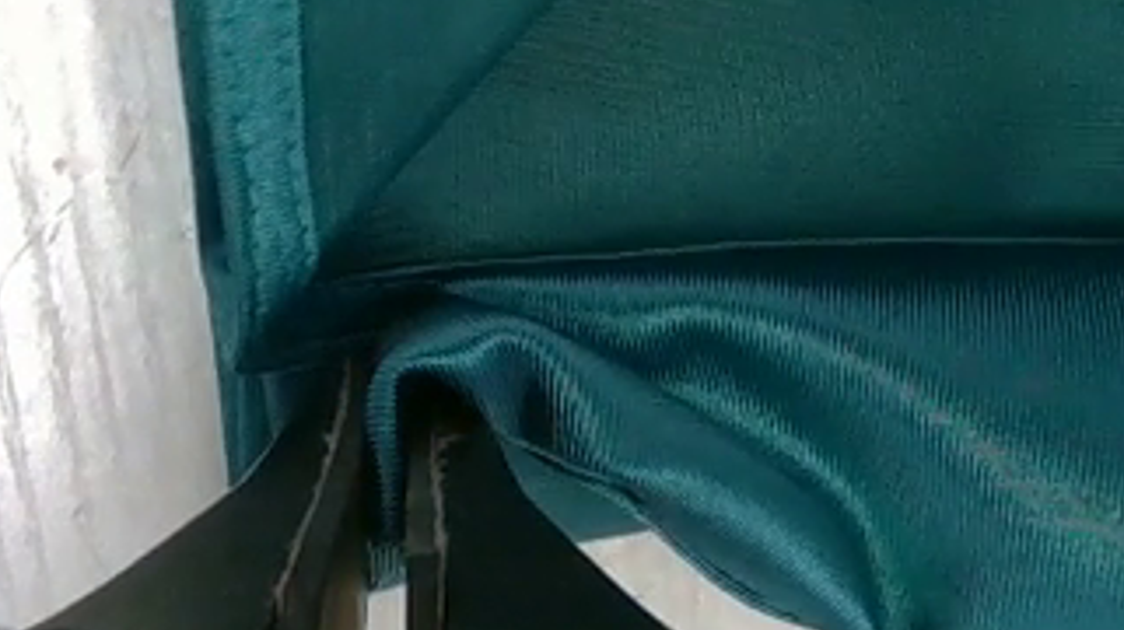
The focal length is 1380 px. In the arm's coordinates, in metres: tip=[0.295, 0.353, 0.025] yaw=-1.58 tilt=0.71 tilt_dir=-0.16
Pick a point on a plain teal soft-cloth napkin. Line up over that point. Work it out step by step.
Plain teal soft-cloth napkin: pixel (968, 176)
Going straight down, the gripper lands at: (390, 388)
Offset right in the picture ≈ 0.066 m
Offset up in the picture ≈ 0.024 m
Picture right, in the arm's axes = (cos(yaw), sin(yaw)) = (cos(-1.58), sin(-1.58)) = (-0.009, -1.000)
Picture up, in the arm's axes = (-sin(yaw), cos(yaw)) = (1.000, -0.009)
Move = offset right × picture right + offset up × picture up = 0.066 × (-0.009, -1.000) + 0.024 × (1.000, -0.009) = (0.023, -0.066) m
New position = tip + move = (0.295, 0.353) + (0.023, -0.066) = (0.318, 0.287) m
Length of the move = √(0.023² + (-0.066)²) = 0.070 m
Already lined up (within 0.02 m)? 0.070 ≥ 0.02, so no
